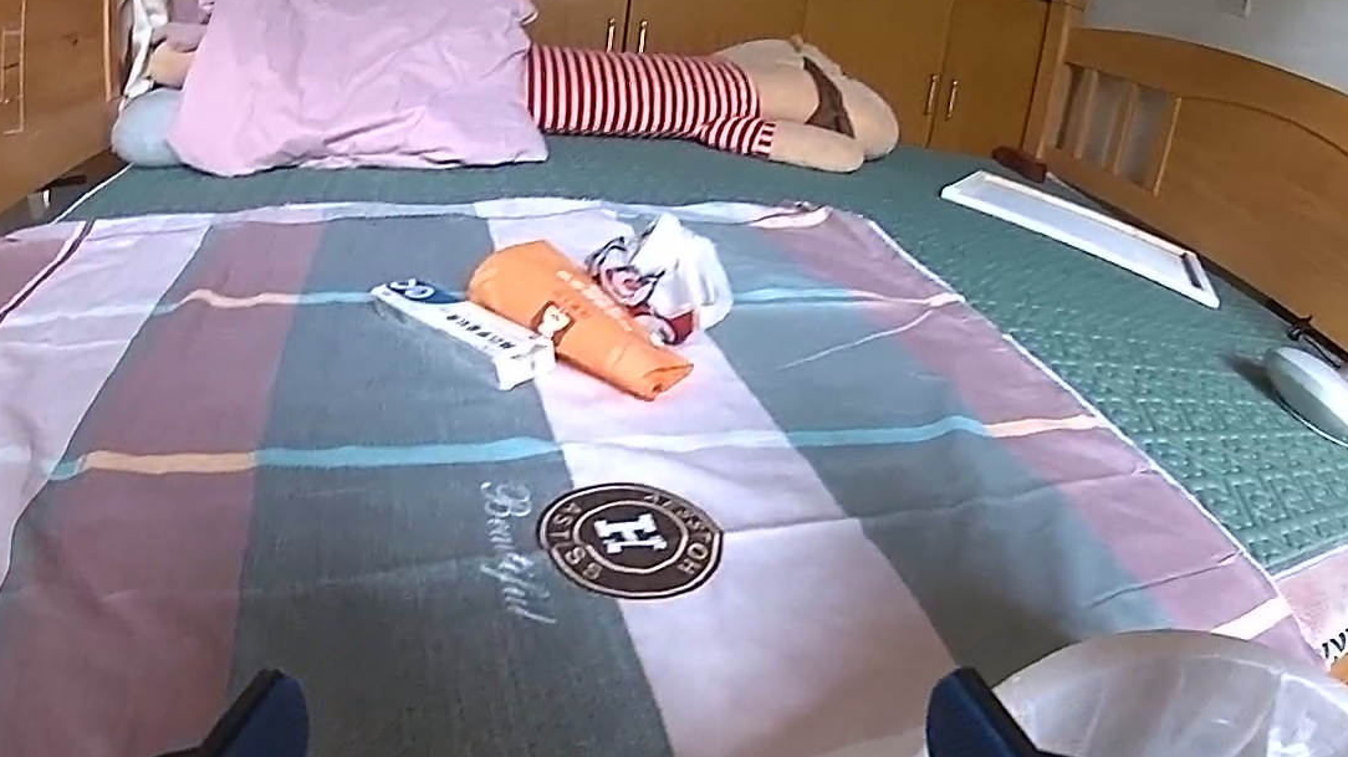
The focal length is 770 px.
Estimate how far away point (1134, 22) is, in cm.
124.8
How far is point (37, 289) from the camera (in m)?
0.52
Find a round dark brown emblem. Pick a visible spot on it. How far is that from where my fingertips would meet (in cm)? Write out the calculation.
Where the fingertips would meet: pixel (611, 662), depth ≈ 13.1 cm
Round dark brown emblem: pixel (631, 537), depth ≈ 34.3 cm
Forward = object depth − fingertip depth = 34.3 − 13.1 = 21.2 cm
Right of the fingertips ≈ 0.8 cm
Down from the fingertips ≈ -0.1 cm
Straight-line distance = √(forward² + right² + down²) = √(21.2² + 0.8² + (-0.1)²) = 21.2 cm
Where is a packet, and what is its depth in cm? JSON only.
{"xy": [576, 318], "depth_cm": 45.1}
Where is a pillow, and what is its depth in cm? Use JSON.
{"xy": [357, 86], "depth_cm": 85.4}
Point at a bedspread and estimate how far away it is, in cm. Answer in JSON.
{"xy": [347, 460], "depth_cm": 36.6}
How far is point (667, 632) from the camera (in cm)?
29.7
